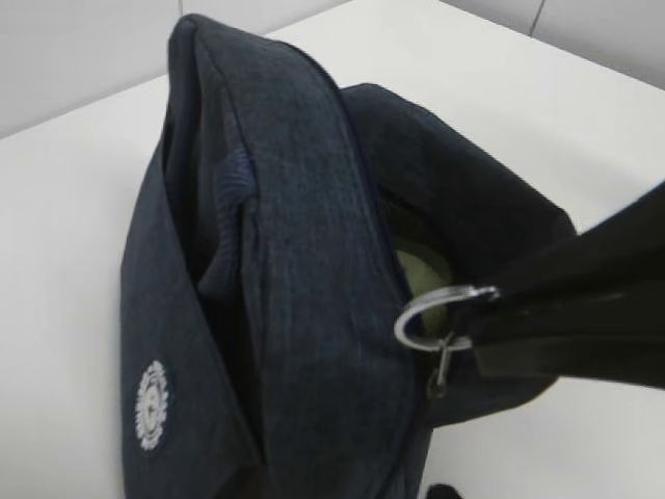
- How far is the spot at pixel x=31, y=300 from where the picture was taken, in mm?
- about 333 millimetres
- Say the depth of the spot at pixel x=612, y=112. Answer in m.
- about 0.519 metres
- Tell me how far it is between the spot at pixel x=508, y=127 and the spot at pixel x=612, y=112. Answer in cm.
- about 11.8 centimetres
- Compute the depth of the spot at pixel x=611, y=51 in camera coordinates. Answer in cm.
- about 59.2 centimetres
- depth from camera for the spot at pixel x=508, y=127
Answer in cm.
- about 49.3 centimetres
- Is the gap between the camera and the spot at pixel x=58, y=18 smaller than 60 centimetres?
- yes
